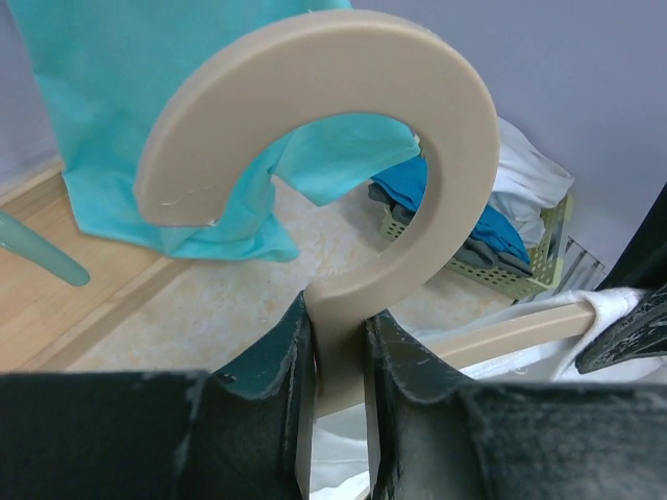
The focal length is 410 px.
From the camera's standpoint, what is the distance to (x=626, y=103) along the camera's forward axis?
577 millimetres

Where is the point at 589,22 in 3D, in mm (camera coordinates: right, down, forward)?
(338, -308, 543)

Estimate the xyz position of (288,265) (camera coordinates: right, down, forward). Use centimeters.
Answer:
(-8.1, 2.3, 65.0)

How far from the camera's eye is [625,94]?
22.44 inches

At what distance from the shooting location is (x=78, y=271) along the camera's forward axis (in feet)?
0.728

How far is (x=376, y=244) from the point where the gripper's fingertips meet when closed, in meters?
0.550

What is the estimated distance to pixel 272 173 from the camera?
0.430 m

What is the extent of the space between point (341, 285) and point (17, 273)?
2.078 ft

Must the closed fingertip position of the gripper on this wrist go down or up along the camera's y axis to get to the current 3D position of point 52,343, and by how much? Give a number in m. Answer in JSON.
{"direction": "down", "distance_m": 0.094}

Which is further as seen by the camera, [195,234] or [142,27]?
[195,234]

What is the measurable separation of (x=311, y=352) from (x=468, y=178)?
0.234 feet

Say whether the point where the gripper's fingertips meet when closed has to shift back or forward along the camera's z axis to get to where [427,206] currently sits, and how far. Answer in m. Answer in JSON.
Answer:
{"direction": "back", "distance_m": 0.033}

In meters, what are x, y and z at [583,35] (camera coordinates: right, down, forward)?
(0.338, -0.297, 0.557)

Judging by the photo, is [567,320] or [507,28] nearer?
[567,320]

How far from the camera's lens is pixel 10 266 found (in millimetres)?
569

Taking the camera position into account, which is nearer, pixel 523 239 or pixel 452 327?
pixel 452 327

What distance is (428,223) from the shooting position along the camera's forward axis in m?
0.116

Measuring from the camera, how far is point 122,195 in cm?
61.6

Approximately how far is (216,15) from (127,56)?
0.163m

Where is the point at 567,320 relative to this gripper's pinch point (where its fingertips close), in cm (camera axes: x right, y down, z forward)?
(9.8, 1.1, 2.6)

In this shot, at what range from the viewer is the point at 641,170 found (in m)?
0.622

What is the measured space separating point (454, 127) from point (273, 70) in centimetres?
4.5

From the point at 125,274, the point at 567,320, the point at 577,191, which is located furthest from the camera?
the point at 577,191

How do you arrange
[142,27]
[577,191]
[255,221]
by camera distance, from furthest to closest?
[577,191] → [255,221] → [142,27]

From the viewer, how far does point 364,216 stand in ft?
2.347

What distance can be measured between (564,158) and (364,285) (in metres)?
0.697

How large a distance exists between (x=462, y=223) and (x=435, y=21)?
0.669 metres
